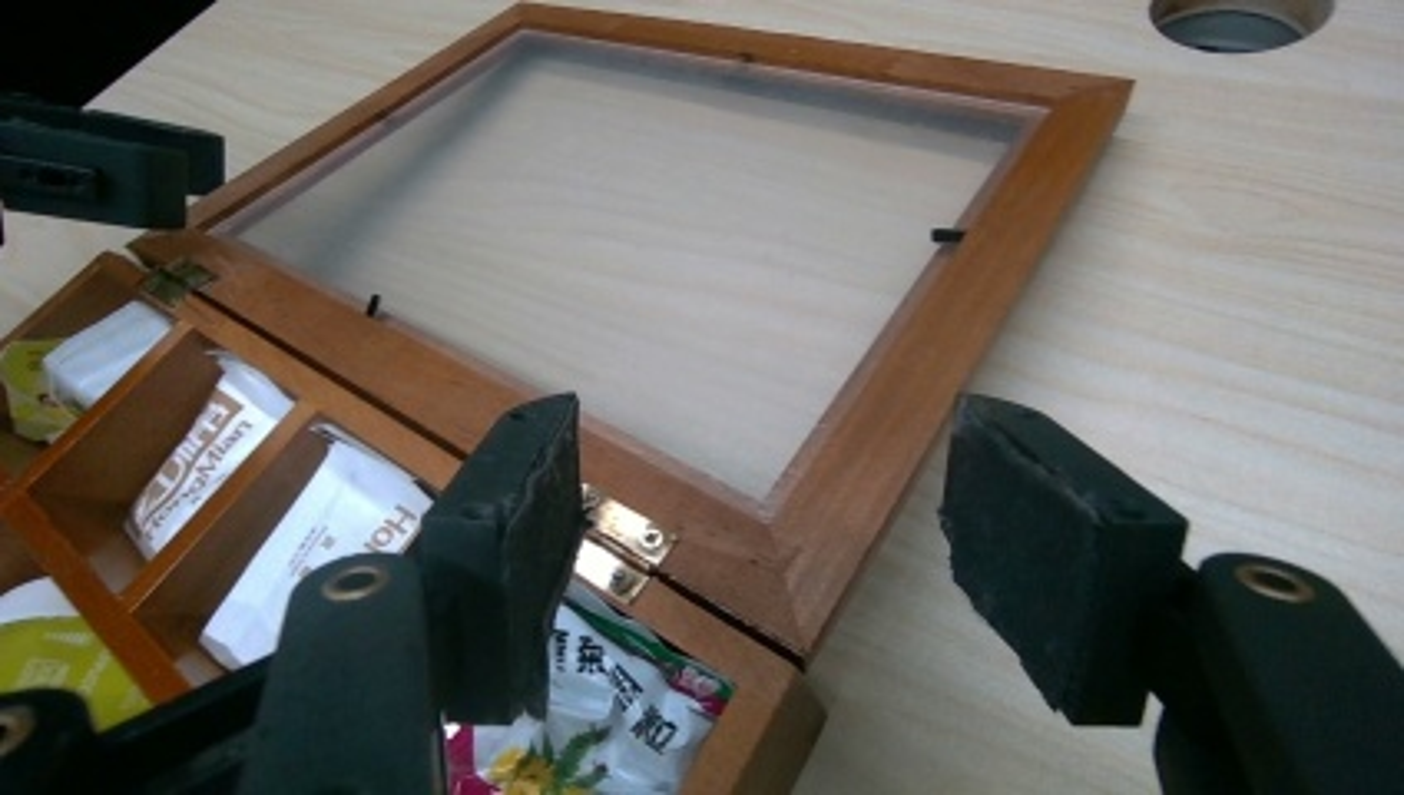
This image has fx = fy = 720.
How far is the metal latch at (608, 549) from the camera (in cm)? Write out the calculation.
Real size ≈ 1.4 cm
Edges: (591, 580), (631, 512)
Size in the image = √((631 - 591)² + (580 - 512)²) = 79 px
Distance = focal length · real size / size in the image = 720 · 1.4 / 79 = 12.8 cm
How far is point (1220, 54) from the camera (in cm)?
22.5
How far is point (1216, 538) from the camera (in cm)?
15.4
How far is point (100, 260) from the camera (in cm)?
23.0
